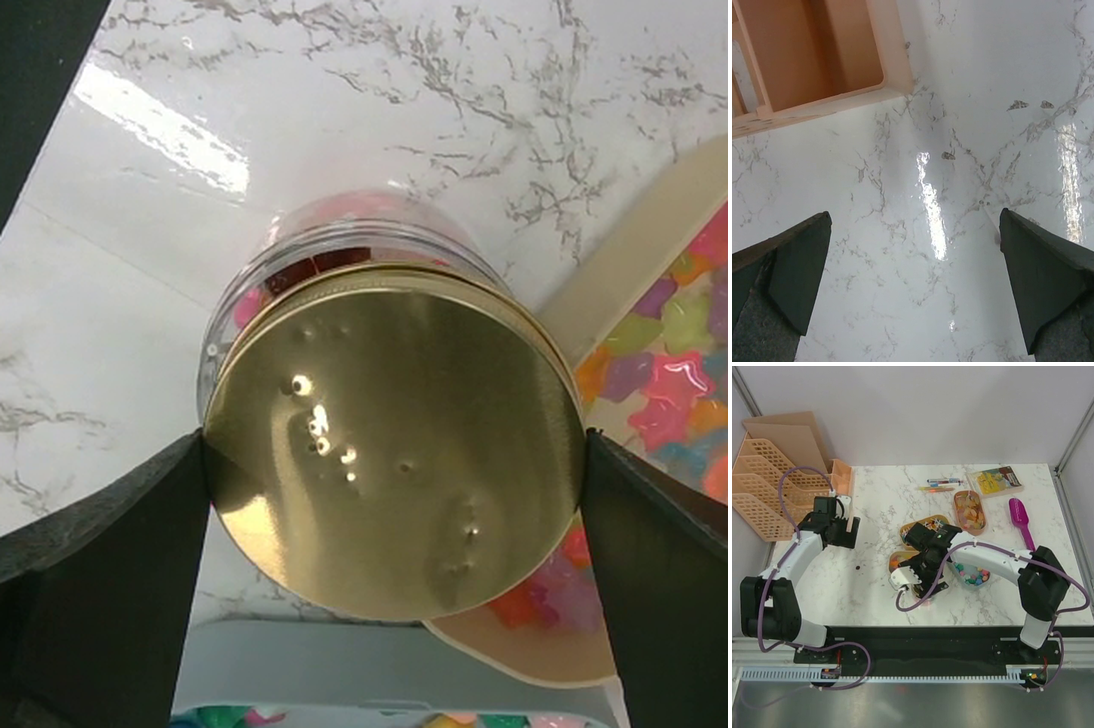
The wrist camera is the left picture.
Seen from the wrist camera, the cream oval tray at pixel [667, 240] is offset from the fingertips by 69 mm to the right.
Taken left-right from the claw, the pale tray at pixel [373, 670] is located 10 mm to the left.
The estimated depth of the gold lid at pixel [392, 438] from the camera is 134 mm.
